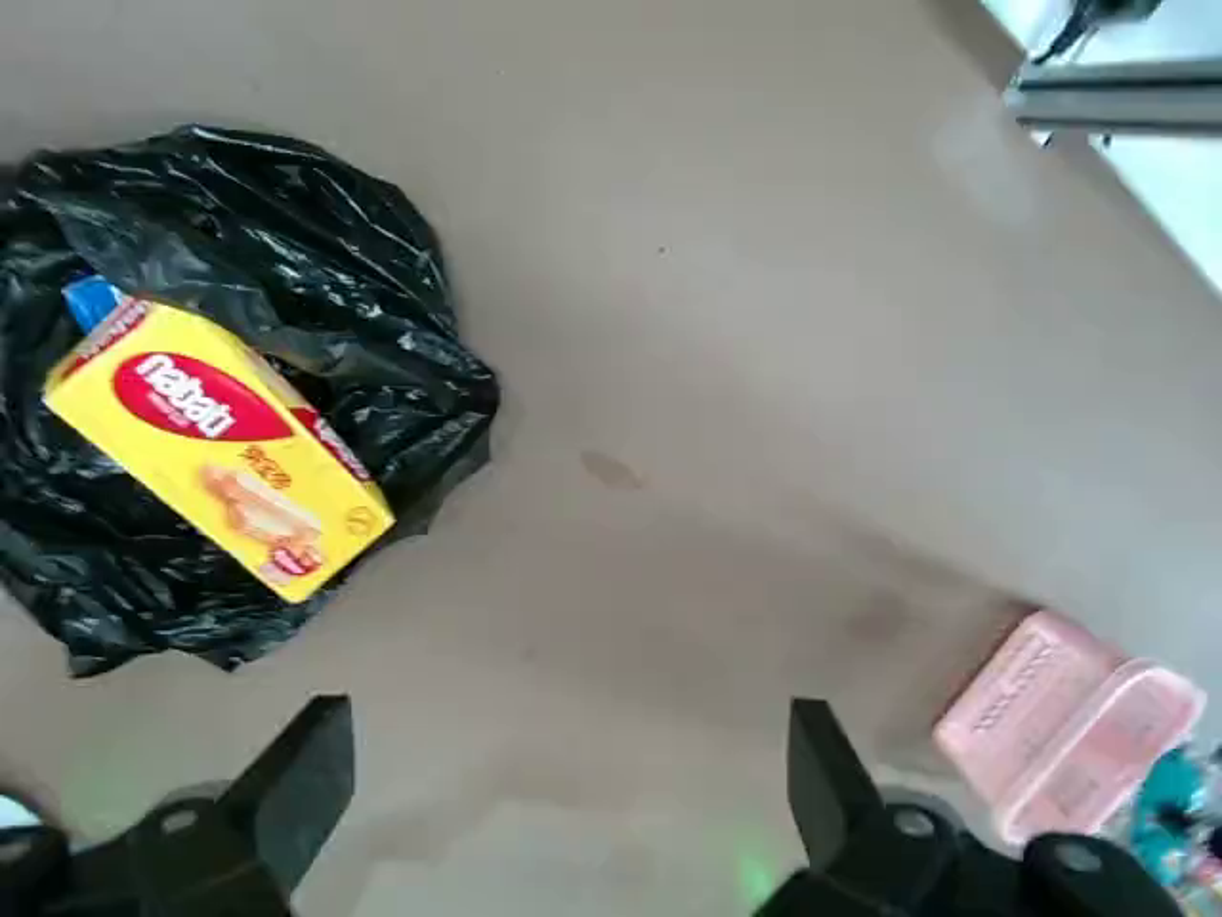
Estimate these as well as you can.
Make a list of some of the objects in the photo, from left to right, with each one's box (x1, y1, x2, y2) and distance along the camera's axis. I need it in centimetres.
black plastic bag: [0, 126, 498, 676], 48.1 cm
yellow snack box: [44, 296, 393, 602], 43.6 cm
pink plastic container: [934, 611, 1205, 844], 88.9 cm

